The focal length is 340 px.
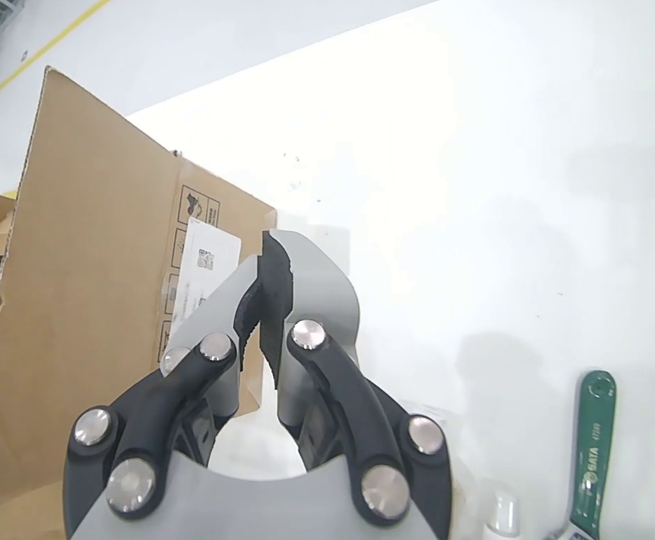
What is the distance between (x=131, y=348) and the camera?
222mm

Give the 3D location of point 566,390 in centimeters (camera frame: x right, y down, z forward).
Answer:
(17.5, 8.9, 27.1)

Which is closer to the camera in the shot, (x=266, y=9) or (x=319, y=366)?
(x=319, y=366)

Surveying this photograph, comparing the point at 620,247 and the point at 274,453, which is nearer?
the point at 620,247

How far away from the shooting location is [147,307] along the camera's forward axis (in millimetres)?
233

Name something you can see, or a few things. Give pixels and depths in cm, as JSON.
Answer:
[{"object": "wrench", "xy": [592, 439], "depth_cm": 25.2}]

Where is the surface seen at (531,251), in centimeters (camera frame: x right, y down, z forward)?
(16.2, -1.5, 29.4)

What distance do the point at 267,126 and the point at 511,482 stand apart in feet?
1.471

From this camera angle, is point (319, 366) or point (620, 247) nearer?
point (319, 366)

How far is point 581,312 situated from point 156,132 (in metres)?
0.624

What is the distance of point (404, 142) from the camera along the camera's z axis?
1.155 ft

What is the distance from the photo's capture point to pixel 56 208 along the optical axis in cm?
16.0

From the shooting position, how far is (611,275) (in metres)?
0.270

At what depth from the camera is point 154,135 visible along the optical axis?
0.544m

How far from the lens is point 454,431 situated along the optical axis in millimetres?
296

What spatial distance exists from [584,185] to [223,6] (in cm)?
182.2

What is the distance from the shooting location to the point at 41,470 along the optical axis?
16.1cm

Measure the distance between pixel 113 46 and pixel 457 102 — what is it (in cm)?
253.0
